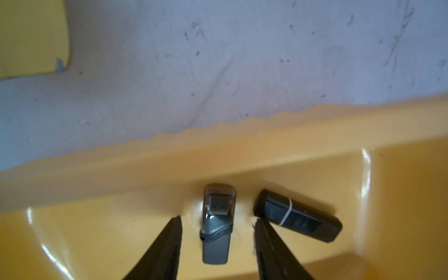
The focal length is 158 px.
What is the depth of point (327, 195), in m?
0.099
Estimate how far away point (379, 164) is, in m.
0.093
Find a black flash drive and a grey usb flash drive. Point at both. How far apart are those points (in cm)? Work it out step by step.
Black flash drive: at (298, 218), depth ≈ 9.4 cm
Grey usb flash drive: at (215, 232), depth ≈ 9.8 cm
Difference in the image plane ≈ 5.1 cm
Depth difference = 9.8 - 9.4 = 0.4 cm
Straight-line distance = √(difference in the image plane² + depth difference²) = √(5.1² + 0.4²) = 5.1 cm
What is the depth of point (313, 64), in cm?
8.1
